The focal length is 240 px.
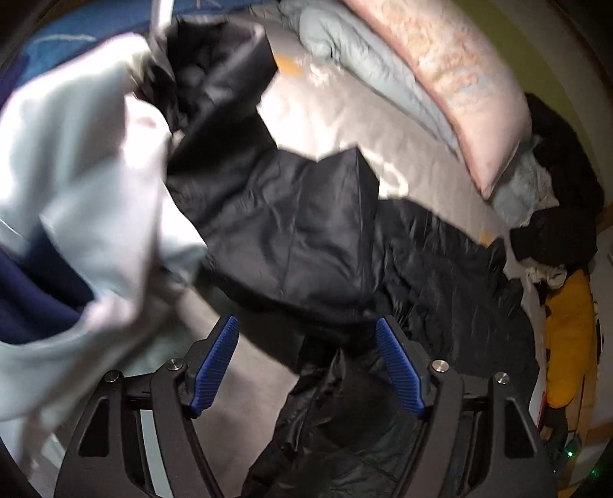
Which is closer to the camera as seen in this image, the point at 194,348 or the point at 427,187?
the point at 194,348

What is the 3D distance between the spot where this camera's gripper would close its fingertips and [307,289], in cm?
1.7

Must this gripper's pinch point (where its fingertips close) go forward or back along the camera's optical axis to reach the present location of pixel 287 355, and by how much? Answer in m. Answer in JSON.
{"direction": "forward", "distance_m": 0.031}

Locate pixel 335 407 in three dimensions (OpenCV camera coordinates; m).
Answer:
(0.017, 0.083, 0.109)

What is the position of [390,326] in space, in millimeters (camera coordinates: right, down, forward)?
(38, 31, 97)

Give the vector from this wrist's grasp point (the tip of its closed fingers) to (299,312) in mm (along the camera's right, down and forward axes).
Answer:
(-3, -2, 2)

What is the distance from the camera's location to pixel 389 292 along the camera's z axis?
0.590 ft

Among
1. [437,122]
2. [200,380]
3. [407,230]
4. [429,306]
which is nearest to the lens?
[200,380]

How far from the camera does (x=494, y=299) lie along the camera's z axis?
0.937 feet

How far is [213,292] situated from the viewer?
15.6 centimetres

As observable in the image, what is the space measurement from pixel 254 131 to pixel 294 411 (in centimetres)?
22.3

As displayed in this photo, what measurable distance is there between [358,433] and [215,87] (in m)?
0.243

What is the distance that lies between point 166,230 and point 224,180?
0.315 ft

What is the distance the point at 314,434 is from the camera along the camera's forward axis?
102 millimetres

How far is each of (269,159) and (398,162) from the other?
0.237 metres

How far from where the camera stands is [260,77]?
139 millimetres

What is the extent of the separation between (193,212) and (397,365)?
150mm

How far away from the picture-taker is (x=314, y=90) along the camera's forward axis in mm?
316

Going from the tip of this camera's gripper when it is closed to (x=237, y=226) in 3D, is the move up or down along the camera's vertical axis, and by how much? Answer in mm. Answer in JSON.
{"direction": "up", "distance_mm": 55}

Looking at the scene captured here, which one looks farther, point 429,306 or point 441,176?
point 441,176

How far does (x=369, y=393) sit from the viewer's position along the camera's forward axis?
4.79 inches

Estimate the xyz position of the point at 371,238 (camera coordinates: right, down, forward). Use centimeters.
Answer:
(5.0, -1.4, 17.6)

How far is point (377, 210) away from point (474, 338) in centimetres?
19.9

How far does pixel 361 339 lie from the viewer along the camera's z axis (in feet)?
0.515

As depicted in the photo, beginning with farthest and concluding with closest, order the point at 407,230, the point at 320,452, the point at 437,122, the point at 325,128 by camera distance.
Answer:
the point at 437,122
the point at 325,128
the point at 407,230
the point at 320,452

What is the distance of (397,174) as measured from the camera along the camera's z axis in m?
0.325

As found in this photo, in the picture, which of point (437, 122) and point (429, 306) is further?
point (437, 122)
